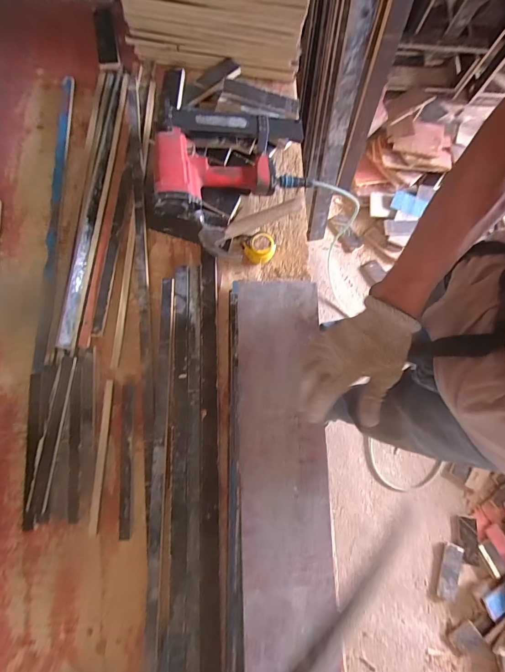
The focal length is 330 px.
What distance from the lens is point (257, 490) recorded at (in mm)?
570

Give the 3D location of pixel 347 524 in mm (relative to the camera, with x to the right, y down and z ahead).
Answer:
(367, 729, 1257)

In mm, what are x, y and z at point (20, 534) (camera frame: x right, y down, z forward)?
(-436, 373, 612)

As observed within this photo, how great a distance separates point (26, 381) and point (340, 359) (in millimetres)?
646

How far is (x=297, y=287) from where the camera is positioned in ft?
2.036

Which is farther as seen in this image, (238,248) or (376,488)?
(376,488)

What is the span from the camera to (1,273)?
0.677m

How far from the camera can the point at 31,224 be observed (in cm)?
70.4

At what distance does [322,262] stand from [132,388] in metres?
1.068

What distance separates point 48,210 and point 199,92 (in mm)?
455

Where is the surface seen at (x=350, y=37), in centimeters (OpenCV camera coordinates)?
(26.1, -79.8, 86.8)

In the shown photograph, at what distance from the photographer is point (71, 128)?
2.484ft

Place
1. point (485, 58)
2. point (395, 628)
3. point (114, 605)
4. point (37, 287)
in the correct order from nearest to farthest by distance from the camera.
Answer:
point (114, 605) < point (37, 287) < point (395, 628) < point (485, 58)

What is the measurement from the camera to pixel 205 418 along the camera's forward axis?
2.136 ft

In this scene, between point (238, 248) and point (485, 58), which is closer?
point (238, 248)

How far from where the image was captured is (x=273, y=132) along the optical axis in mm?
728

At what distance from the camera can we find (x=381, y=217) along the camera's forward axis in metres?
1.514

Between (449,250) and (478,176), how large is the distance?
0.074 m

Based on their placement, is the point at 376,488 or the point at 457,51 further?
the point at 457,51

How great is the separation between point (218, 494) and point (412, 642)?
1222 mm

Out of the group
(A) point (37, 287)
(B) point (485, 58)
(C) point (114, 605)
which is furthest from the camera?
(B) point (485, 58)

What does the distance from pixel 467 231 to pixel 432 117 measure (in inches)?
70.06

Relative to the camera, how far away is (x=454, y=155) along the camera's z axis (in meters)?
1.522
